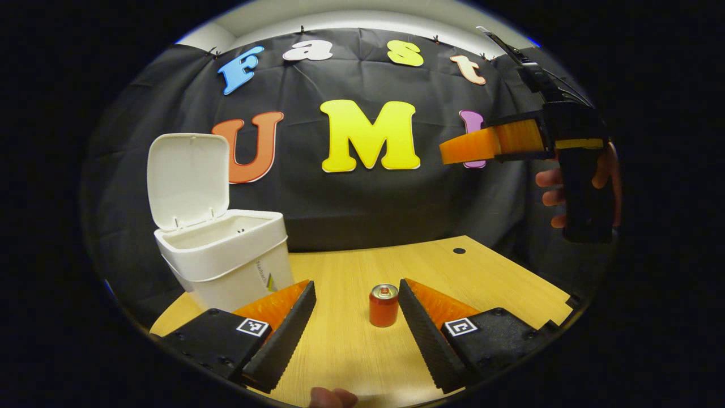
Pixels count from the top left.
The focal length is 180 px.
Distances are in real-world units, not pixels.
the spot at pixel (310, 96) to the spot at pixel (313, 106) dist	5.5 centimetres.
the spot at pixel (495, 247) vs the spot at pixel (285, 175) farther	The spot at pixel (495, 247).
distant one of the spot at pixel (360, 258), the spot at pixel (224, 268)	The spot at pixel (360, 258).
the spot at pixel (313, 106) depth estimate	51.5 centimetres.
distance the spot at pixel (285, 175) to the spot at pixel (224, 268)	45.1 centimetres.
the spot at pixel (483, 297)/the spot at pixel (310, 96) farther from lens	The spot at pixel (310, 96).
